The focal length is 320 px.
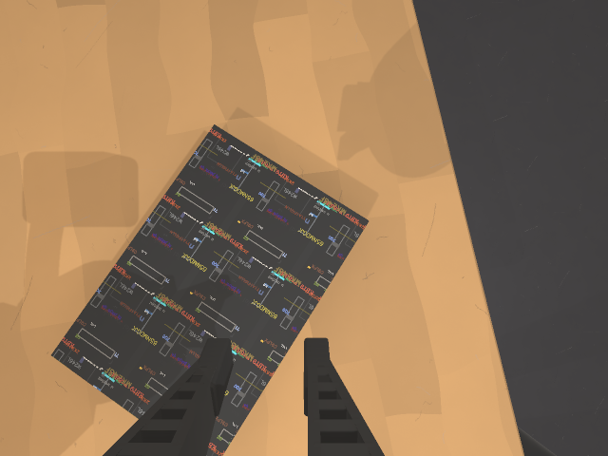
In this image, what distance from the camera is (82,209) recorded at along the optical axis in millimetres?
238

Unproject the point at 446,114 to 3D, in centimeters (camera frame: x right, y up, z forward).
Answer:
(46.1, 36.8, 103.2)

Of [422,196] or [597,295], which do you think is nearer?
[422,196]

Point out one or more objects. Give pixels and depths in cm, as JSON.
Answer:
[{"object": "book", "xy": [213, 280], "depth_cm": 20.2}]

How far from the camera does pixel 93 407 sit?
8.66 inches

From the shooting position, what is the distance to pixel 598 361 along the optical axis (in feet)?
3.06

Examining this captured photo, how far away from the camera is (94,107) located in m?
0.25

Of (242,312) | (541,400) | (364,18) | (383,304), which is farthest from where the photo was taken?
(541,400)

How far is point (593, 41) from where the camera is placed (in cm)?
105.8

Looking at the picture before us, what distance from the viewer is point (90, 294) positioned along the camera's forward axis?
9.04 inches

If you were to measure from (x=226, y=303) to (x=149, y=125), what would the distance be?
0.496 feet

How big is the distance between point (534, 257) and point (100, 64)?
3.762 feet

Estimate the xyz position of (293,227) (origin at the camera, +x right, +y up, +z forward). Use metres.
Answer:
(-0.007, 0.000, 0.206)

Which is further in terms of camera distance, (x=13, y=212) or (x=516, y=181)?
(x=516, y=181)

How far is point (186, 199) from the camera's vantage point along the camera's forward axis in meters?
0.21

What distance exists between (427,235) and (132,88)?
253mm

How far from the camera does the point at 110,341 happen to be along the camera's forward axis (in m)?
0.20

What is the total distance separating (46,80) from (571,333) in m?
1.29
